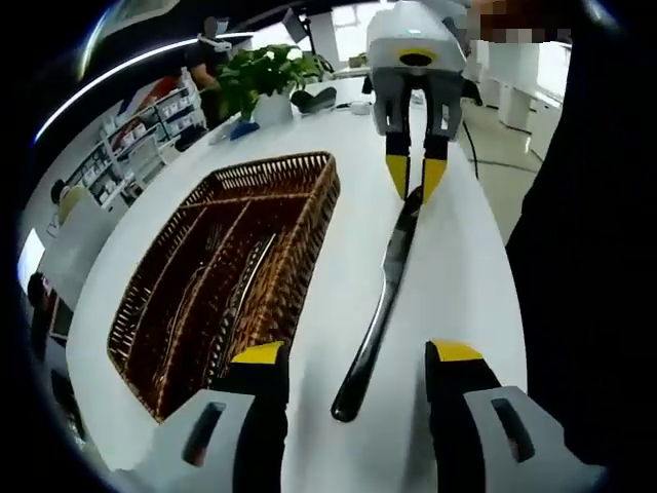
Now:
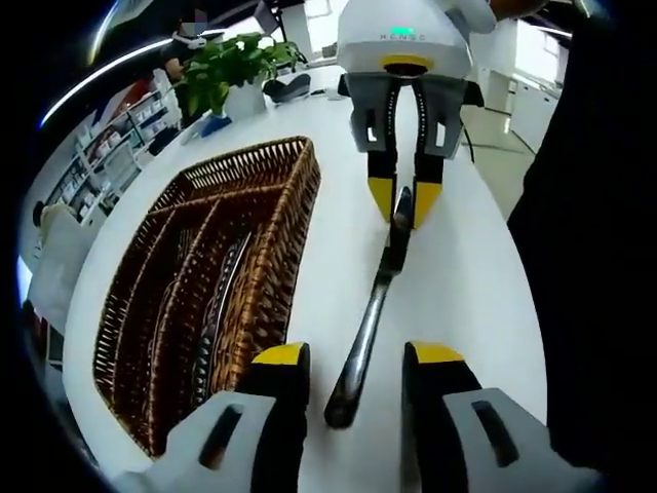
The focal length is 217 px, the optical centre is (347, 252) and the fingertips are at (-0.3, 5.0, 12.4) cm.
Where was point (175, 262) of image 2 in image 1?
[203, 251]
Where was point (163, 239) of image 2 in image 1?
[194, 231]
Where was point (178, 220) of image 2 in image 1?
[208, 215]
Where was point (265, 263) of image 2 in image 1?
[288, 256]
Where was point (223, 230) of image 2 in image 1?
[250, 228]
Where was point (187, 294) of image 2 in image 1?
[215, 278]
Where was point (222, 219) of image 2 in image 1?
[250, 218]
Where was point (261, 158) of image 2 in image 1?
[288, 168]
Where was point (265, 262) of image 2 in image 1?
[288, 255]
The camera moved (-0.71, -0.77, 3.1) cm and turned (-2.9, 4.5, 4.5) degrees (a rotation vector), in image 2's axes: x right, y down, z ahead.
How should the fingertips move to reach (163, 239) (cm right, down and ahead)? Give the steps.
Match in image 1: (194, 231)
Lens distortion: too large to triangulate
Depth by eye: about 18.5 cm
Right of the camera: about -21.6 cm
Down from the camera: about -1.5 cm
Offset = (right, down, depth) - fingertips = (-21.6, -1.5, 18.5) - (-0.3, 5.0, 12.4) = (-21.3, -6.5, 6.1) cm
Would the fingertips close on that exact spot? no
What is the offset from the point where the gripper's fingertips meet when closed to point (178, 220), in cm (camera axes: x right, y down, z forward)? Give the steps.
Match in image 1: (208, 215)
Lens distortion: too large to triangulate
Depth by eye: about 20.6 cm
Right of the camera: about -21.1 cm
Down from the camera: about -4.0 cm
Offset = (right, down, depth) - fingertips = (-21.1, -4.0, 20.6) - (-0.3, 5.0, 12.4) = (-20.8, -9.0, 8.2) cm
Would the fingertips close on that exact spot? no
